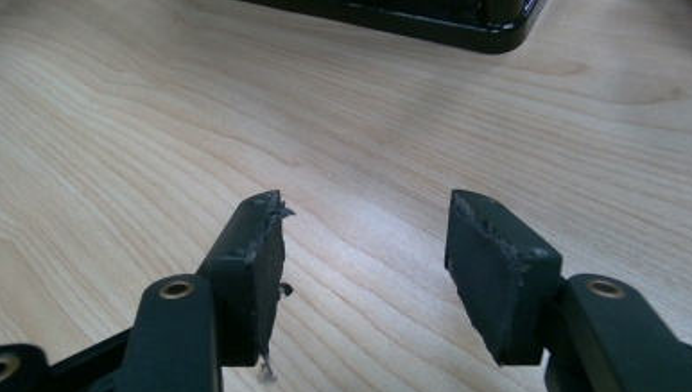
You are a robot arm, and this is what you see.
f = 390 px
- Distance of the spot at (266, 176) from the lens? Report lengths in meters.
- Around 0.182 meters
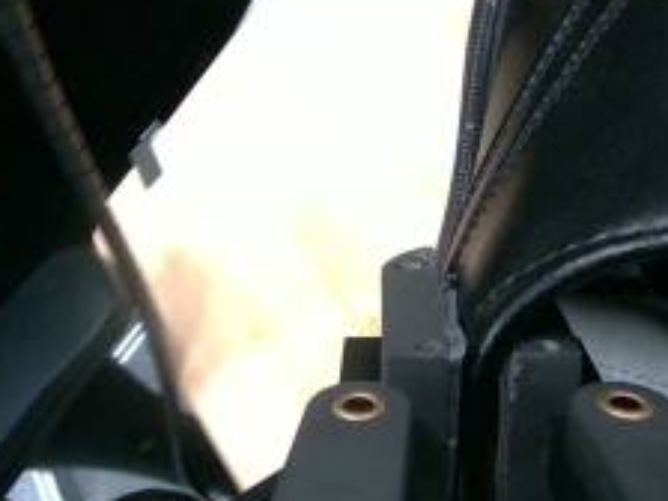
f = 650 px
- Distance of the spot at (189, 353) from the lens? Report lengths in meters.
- Around 0.438 meters
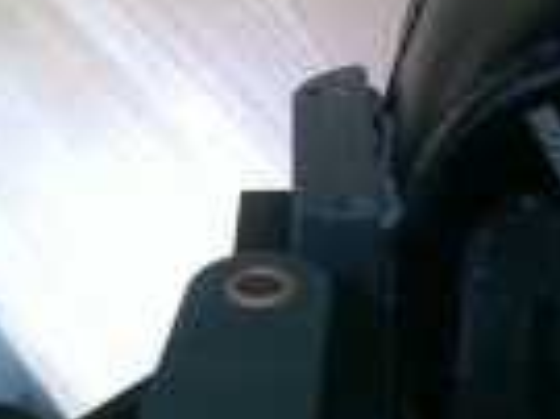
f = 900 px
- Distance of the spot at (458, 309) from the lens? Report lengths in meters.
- Around 0.084 meters
